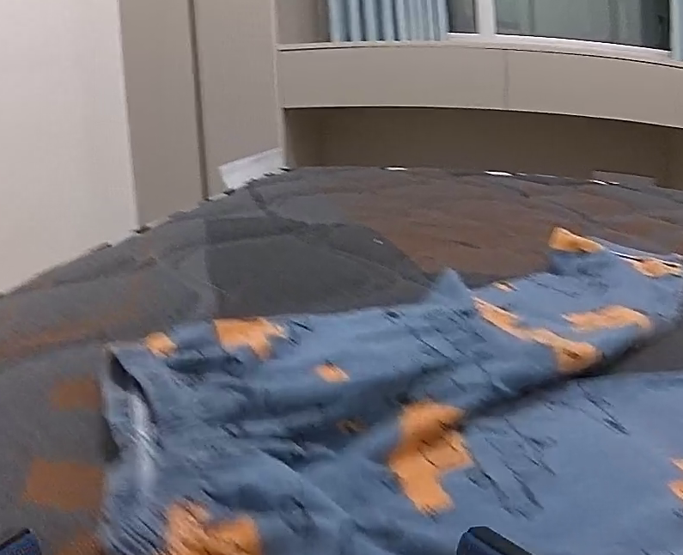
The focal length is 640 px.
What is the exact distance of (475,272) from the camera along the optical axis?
63.5cm

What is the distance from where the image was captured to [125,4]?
6.451 ft

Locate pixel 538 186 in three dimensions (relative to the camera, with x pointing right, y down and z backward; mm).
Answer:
(395, -189, -1246)

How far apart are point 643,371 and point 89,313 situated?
434mm

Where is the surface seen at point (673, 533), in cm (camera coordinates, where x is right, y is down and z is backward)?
(13.5, 9.3, -21.6)

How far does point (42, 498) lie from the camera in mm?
250

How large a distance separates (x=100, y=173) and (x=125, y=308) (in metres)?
1.57

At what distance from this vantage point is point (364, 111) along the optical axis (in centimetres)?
228.8

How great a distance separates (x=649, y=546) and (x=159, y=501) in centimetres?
18.9

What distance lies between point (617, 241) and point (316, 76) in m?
1.34

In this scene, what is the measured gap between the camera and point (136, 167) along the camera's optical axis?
2122 millimetres

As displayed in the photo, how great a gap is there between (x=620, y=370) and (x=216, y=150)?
1829mm

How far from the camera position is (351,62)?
6.232ft

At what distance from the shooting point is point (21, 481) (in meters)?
0.26

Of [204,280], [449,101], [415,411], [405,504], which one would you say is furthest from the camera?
[449,101]

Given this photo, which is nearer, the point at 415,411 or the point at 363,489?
the point at 363,489

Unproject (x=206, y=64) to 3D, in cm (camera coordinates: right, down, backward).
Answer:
(-41.4, -70.2, -197.9)

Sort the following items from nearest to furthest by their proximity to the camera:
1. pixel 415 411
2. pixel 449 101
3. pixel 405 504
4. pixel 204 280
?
1. pixel 405 504
2. pixel 415 411
3. pixel 204 280
4. pixel 449 101

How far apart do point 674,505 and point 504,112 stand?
2.13 metres

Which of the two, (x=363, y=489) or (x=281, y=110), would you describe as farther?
(x=281, y=110)

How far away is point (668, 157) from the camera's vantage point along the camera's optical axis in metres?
2.14

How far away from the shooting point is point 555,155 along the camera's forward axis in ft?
7.36

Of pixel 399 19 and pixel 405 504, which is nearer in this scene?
pixel 405 504
